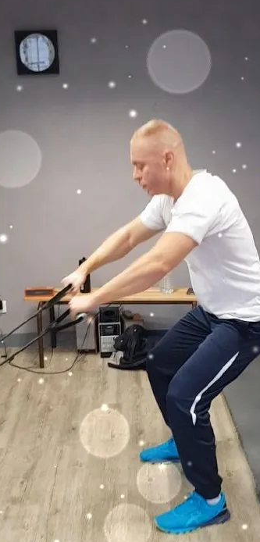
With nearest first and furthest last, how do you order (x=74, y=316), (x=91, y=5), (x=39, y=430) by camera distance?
1. (x=74, y=316)
2. (x=39, y=430)
3. (x=91, y=5)

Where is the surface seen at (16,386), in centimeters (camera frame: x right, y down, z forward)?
(-66, 67, 335)

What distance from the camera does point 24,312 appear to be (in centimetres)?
403

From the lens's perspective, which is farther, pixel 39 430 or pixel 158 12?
pixel 158 12

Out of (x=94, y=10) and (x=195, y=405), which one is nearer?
(x=195, y=405)

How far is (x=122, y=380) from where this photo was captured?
3.39 meters

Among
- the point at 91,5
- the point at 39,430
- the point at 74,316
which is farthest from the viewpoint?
the point at 91,5

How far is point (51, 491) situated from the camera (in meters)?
2.26

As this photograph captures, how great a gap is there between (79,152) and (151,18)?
94cm

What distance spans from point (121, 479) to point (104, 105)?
2409 millimetres

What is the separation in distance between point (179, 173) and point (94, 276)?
7.02 feet

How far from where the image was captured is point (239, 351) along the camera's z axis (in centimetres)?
195

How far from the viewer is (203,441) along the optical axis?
1947 mm

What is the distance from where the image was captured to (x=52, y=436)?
8.93 ft

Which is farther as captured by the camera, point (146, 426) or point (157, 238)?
point (157, 238)

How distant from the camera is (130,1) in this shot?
365 cm

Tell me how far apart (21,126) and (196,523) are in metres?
2.73

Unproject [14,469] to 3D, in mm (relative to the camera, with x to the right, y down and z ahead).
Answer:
(-490, 843, 2426)

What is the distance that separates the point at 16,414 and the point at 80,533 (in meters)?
1.06

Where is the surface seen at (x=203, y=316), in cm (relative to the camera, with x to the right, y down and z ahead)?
(28, 17, 217)

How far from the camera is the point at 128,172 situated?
3.88 m

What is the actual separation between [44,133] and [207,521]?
8.75ft

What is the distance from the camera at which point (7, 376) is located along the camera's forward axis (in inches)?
138
